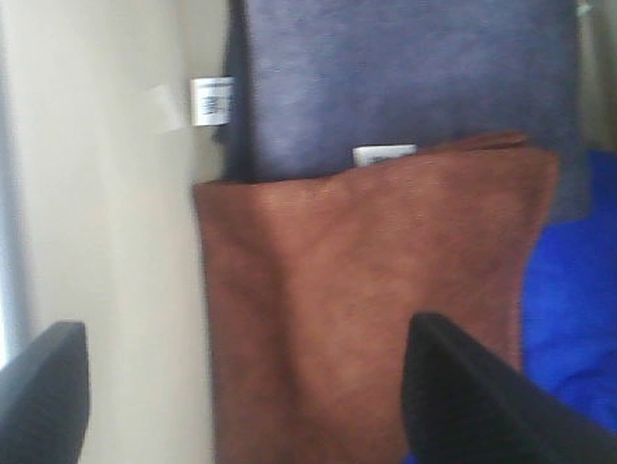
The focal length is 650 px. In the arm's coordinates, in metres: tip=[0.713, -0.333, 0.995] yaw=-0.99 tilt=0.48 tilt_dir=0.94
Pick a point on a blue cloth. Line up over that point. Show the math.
Blue cloth: pixel (586, 312)
Spot straight below the gripper: (305, 291)
Offset right in the image ≈ 0.141 m
Offset up in the image ≈ -0.010 m
Image right, in the arm's axes = (cos(yaw), sin(yaw)) = (cos(-0.99), sin(-0.99)) = (0.549, -0.836)
Image up, in the arm's axes = (-sin(yaw), cos(yaw)) = (0.836, 0.549)
Move = offset right · image right + offset up · image up = 0.141 · (0.549, -0.836) + (-0.010) · (0.836, 0.549) = (0.069, -0.123) m
New position = tip + move = (0.713, -0.333) + (0.069, -0.123) = (0.782, -0.456) m
Distance to move = √(0.069² + (-0.123)²) = 0.141 m
Lined up already (within 0.02 m)? 0.141 ≥ 0.02, so no
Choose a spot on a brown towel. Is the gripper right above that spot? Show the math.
Brown towel: pixel (371, 299)
Spot straight below the gripper: (305, 291)
Offset right in the image ≈ 0.032 m
Offset up in the image ≈ -0.003 m
Image right, in the arm's axes = (cos(yaw), sin(yaw)) = (cos(-0.99), sin(-0.99)) = (0.549, -0.836)
Image up, in the arm's axes = (-sin(yaw), cos(yaw)) = (0.836, 0.549)
Move = offset right · image right + offset up · image up = 0.032 · (0.549, -0.836) + (-0.003) · (0.836, 0.549) = (0.015, -0.028) m
New position = tip + move = (0.713, -0.333) + (0.015, -0.028) = (0.728, -0.361) m
Distance to move = √(0.015² + (-0.028)²) = 0.032 m
Lined up (within 0.02 m)? 0.032 ≥ 0.02, so no
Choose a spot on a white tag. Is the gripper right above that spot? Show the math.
White tag: pixel (211, 102)
Spot straight below the gripper: (305, 291)
Offset right in the image ≈ -0.055 m
Offset up in the image ≈ 0.106 m
Image right, in the arm's axes = (cos(yaw), sin(yaw)) = (cos(-0.99), sin(-0.99)) = (0.549, -0.836)
Image up, in the arm's axes = (-sin(yaw), cos(yaw)) = (0.836, 0.549)
Move = offset right · image right + offset up · image up = -0.055 · (0.549, -0.836) + 0.106 · (0.836, 0.549) = (0.058, 0.104) m
New position = tip + move = (0.713, -0.333) + (0.058, 0.104) = (0.771, -0.229) m
Distance to move = √(0.058² + 0.104²) = 0.119 m
Lined up (within 0.02 m)? 0.119 ≥ 0.02, so no
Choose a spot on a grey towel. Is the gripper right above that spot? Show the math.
Grey towel: pixel (410, 24)
Spot straight below the gripper: (305, 291)
Offset right in the image ≈ 0.054 m
Offset up in the image ≈ 0.138 m
Image right, in the arm's axes = (cos(yaw), sin(yaw)) = (cos(-0.99), sin(-0.99)) = (0.549, -0.836)
Image up, in the arm's axes = (-sin(yaw), cos(yaw)) = (0.836, 0.549)
Move = offset right · image right + offset up · image up = 0.054 · (0.549, -0.836) + 0.138 · (0.836, 0.549) = (0.145, 0.031) m
New position = tip + move = (0.713, -0.333) + (0.145, 0.031) = (0.858, -0.302) m
Distance to move = √(0.145² + 0.031²) = 0.148 m
Lined up (within 0.02 m)? 0.148 ≥ 0.02, so no
